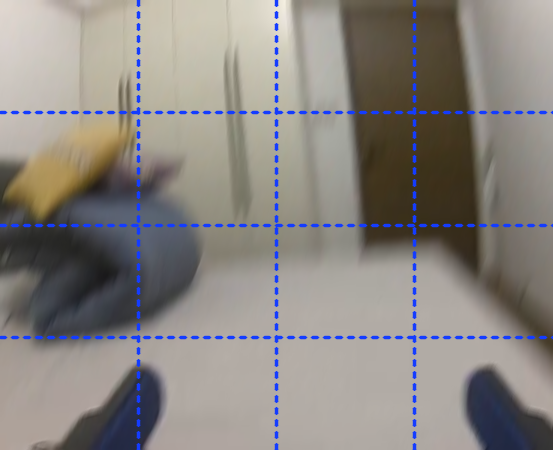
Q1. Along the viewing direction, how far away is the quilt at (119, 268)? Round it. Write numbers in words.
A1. one hundred twenty-four centimetres

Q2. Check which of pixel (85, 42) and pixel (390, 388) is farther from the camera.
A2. pixel (85, 42)

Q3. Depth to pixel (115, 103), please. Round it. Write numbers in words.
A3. two hundred seventy-seven centimetres

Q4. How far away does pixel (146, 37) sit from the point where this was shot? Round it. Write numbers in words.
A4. two hundred seventy-one centimetres

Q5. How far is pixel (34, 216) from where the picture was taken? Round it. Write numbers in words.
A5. one hundred twenty-eight centimetres

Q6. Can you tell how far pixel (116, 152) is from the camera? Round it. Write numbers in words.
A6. one hundred forty-six centimetres

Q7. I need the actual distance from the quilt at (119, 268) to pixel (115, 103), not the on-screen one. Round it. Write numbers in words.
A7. one hundred ninety-eight centimetres

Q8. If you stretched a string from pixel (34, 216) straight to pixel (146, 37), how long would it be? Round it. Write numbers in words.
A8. one hundred ninety-seven centimetres

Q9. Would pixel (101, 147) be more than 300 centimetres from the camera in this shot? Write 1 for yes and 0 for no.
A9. 0

